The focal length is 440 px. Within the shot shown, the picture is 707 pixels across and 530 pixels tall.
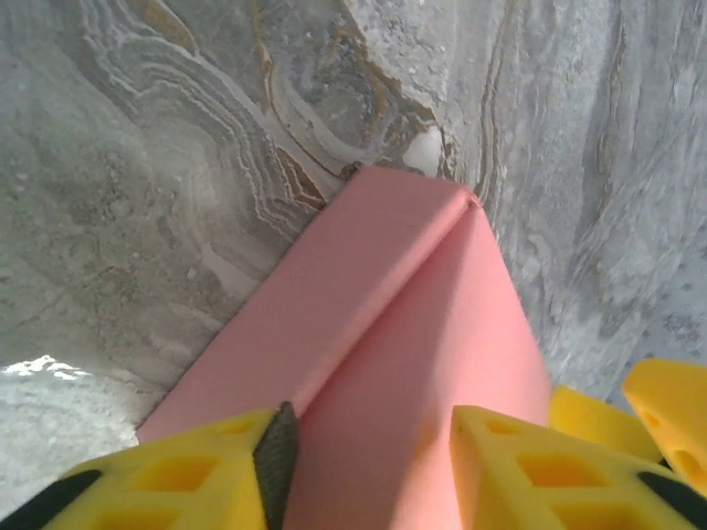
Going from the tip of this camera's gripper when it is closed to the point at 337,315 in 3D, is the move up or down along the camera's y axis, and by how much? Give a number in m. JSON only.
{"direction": "up", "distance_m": 0.023}

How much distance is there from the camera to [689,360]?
59.7 centimetres

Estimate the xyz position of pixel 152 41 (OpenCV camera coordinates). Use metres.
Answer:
(-0.041, -0.045, 0.086)

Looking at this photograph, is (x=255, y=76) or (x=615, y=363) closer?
(x=255, y=76)

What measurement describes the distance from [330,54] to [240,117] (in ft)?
0.101

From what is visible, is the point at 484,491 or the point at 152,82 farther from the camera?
the point at 152,82

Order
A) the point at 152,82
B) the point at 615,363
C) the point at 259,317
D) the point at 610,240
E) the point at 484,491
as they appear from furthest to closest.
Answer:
1. the point at 615,363
2. the point at 610,240
3. the point at 259,317
4. the point at 152,82
5. the point at 484,491

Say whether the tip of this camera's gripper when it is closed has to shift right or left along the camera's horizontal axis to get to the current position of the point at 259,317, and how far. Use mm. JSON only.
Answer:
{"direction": "left", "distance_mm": 28}

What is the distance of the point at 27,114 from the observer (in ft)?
0.253

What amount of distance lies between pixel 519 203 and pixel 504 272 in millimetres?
93

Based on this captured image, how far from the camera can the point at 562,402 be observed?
21.5 centimetres

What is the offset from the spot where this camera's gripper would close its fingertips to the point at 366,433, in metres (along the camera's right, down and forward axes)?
(0.000, -0.001, -0.005)

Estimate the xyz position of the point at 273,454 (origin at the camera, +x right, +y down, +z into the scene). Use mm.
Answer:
(-16, 35, 81)

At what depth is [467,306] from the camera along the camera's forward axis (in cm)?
11.0

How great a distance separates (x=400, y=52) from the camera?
0.129 meters

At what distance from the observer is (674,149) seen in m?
0.364

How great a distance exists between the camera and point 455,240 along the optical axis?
4.32 inches

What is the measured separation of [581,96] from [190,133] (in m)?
0.200

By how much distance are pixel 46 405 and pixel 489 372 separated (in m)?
0.114

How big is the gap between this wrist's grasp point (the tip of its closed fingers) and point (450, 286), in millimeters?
38

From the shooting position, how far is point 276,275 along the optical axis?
0.407ft

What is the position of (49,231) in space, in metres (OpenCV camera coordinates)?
(-0.062, -0.007, 0.086)

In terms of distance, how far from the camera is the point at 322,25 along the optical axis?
109mm

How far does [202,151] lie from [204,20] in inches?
1.08

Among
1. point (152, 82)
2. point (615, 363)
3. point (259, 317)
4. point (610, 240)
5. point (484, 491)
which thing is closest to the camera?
point (484, 491)

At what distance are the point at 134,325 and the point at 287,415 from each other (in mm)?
46

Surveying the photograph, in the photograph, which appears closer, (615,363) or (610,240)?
(610,240)
